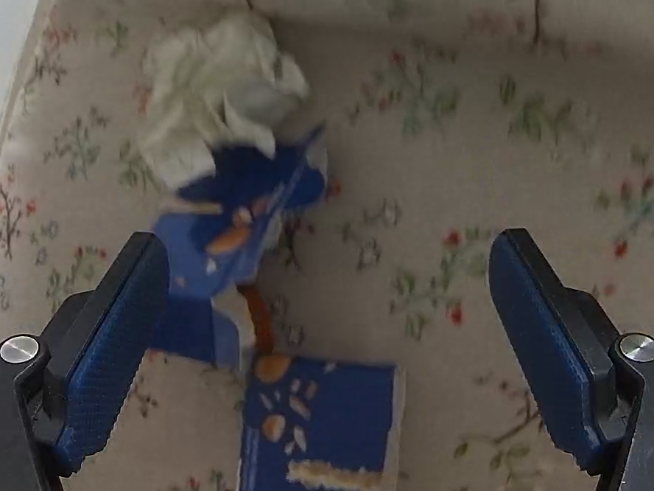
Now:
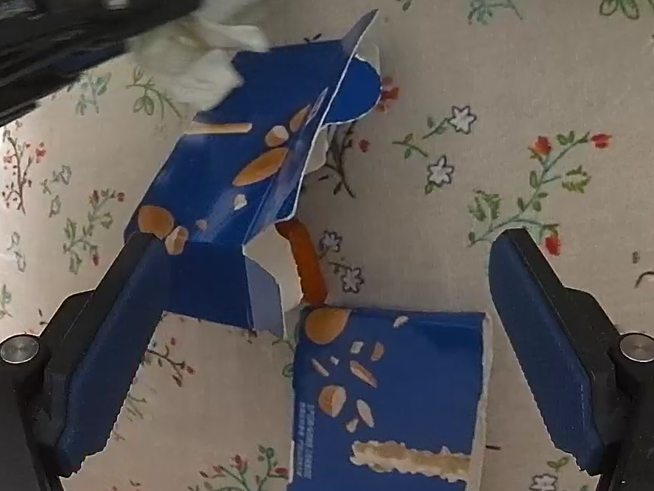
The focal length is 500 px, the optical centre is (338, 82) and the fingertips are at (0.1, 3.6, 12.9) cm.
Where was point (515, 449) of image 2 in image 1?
[423, 478]
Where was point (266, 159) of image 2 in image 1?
[233, 233]
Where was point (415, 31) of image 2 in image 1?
[358, 140]
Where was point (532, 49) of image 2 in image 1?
[451, 159]
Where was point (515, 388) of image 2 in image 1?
[423, 427]
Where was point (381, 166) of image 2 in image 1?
[323, 246]
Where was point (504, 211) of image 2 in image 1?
[419, 287]
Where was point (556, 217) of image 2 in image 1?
[460, 294]
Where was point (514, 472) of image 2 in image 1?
out of view
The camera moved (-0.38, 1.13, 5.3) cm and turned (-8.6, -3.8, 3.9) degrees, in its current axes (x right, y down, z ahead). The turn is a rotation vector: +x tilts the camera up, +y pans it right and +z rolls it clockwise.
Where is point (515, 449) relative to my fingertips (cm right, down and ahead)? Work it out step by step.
Match in image 1: (423, 478)
Lens distortion: too large to triangulate
Depth ≈ 14.0 cm
Right of the camera ≈ 6.5 cm
Down from the camera ≈ 13.6 cm
Offset = (right, down, depth) - fingertips = (6.5, 13.6, 14.0) - (0.1, 3.6, 12.9) = (6.4, 10.0, 1.1) cm
Between the fingers? no
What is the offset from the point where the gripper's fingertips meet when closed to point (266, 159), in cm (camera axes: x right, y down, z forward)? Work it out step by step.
Match in image 1: (233, 233)
Lens distortion: too large to triangulate
Depth ≈ 14.5 cm
Right of the camera = (x - centre x) * depth / focal length = (266 - 338) * 14.5 / 500 = -2.1 cm
Down from the camera = (y - centre y) * depth / focal length = (159 - 82) * 14.5 / 500 = 2.2 cm
Offset = (right, down, depth) - fingertips = (-2.1, 2.2, 14.5) - (0.1, 3.6, 12.9) = (-2.2, -1.4, 1.6) cm
Between the fingers? no
